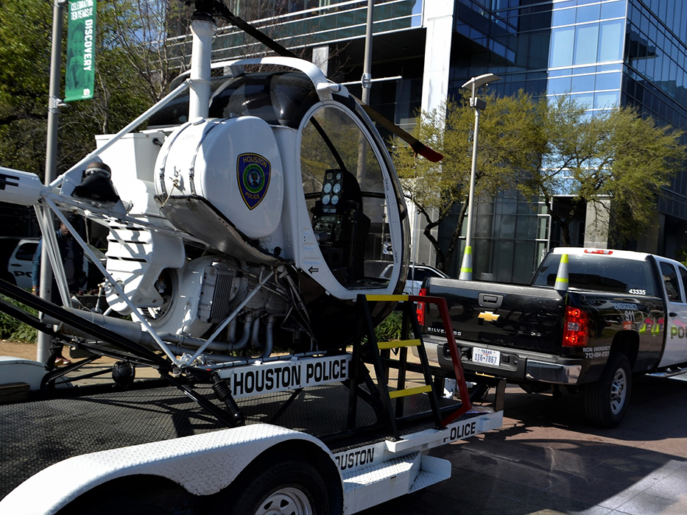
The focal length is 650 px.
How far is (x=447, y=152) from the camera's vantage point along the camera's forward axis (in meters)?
24.9

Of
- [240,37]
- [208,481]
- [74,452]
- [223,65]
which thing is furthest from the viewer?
[240,37]

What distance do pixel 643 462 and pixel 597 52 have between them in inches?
1141

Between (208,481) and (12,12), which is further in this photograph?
(12,12)

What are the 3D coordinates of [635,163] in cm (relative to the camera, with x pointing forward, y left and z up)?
(2682, -1212, 389)

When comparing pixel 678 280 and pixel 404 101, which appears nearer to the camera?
pixel 678 280

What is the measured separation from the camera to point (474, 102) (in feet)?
61.4

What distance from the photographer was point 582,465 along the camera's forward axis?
252 inches

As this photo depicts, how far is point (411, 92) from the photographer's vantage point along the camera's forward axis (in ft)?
111

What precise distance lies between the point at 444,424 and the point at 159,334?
2.22 metres

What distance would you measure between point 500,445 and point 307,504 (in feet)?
12.9

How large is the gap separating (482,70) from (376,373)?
3151 cm

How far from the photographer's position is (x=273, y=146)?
14.2 feet

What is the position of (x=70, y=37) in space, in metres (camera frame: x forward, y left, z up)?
(7.63, 3.20, 2.57)

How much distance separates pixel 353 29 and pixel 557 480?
28.5m

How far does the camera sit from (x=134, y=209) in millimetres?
4469

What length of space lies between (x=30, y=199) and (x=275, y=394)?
10.8ft

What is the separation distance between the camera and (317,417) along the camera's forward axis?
5.52 meters

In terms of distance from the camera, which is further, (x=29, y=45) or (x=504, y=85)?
(x=504, y=85)

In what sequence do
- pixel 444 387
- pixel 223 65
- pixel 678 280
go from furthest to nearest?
pixel 678 280 → pixel 444 387 → pixel 223 65

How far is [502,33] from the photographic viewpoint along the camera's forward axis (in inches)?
1317

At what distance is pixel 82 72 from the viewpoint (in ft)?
24.1

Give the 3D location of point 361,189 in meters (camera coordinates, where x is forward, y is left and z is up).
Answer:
(5.58, -0.16, 0.59)
